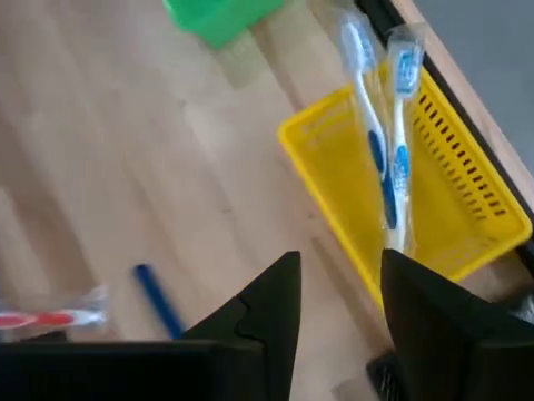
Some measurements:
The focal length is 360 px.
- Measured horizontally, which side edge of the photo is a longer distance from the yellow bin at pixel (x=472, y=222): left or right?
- left
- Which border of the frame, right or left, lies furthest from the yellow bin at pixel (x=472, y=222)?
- left
